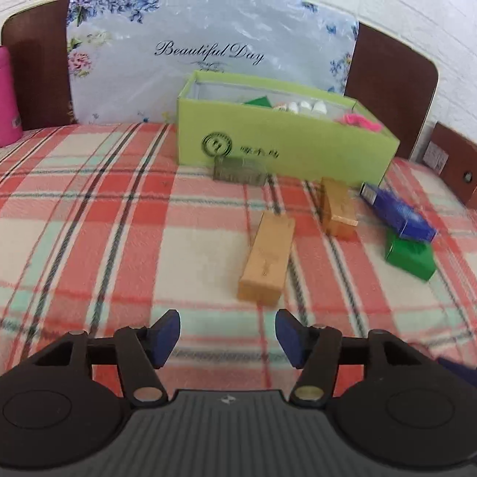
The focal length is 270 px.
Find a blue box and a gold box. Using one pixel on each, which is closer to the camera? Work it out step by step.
Blue box: at (399, 212), depth: about 25.4 cm
Gold box: at (267, 259), depth: about 20.3 cm
Comparison: 20.3 < 25.4
Answer: gold box
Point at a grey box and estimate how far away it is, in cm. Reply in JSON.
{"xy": [240, 171], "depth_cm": 29.4}
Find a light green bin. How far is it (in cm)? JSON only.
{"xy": [283, 145], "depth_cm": 29.6}
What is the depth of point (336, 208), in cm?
26.0
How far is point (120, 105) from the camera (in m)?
0.399
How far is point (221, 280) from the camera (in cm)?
21.3
